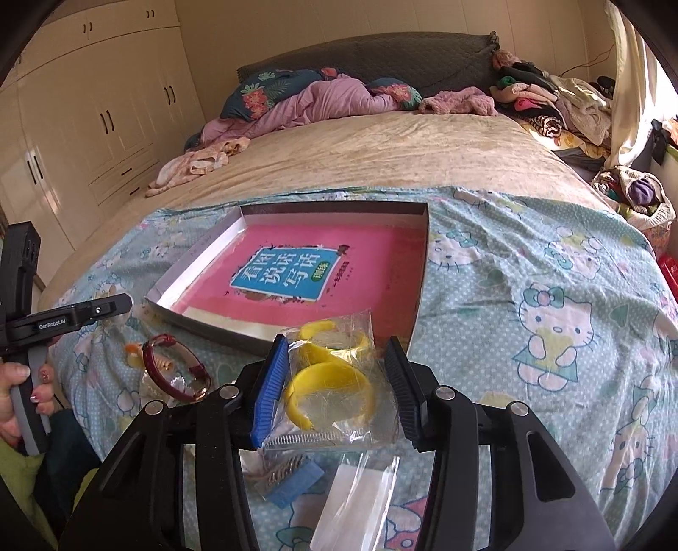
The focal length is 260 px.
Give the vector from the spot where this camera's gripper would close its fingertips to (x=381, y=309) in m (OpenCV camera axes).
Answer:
(0.039, -0.008, 0.106)

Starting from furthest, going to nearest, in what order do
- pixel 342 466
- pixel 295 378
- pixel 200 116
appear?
pixel 200 116 > pixel 342 466 > pixel 295 378

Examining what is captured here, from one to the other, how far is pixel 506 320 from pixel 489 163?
48.5 centimetres

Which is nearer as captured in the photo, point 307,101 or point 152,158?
point 307,101

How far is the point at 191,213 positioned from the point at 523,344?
2.182ft

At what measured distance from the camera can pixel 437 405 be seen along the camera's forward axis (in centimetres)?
6.9

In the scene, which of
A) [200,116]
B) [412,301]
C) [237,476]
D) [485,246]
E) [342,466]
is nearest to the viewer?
[237,476]

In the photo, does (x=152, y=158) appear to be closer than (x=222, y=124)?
No

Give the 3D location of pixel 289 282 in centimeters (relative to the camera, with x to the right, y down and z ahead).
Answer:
(-5.3, 0.5, 28.6)

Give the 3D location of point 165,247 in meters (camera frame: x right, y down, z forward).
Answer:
(-0.344, -0.062, 0.436)

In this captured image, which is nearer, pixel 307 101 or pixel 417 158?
pixel 417 158

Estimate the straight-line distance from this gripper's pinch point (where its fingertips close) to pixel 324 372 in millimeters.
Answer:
23

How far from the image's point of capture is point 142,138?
5.407 feet

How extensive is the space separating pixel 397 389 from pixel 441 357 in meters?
0.122

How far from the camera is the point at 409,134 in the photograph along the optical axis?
746 millimetres

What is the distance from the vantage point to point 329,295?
26.2cm

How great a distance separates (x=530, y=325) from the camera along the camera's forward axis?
181 mm

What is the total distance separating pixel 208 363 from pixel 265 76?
162.3 centimetres

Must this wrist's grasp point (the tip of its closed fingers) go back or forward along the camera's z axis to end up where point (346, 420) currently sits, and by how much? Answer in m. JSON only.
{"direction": "back", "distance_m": 0.035}

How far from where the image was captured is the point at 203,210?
533 mm

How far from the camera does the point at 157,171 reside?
1.924 m

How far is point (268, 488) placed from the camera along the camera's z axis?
4.78 inches

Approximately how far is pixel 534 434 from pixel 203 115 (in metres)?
3.333

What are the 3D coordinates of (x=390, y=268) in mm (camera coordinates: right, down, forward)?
(58, -10, 276)

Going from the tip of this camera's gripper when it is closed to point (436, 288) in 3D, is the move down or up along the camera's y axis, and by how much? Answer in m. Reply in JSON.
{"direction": "up", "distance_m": 0.027}

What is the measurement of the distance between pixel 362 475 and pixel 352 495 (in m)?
0.016

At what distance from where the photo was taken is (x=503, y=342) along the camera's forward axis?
180 millimetres
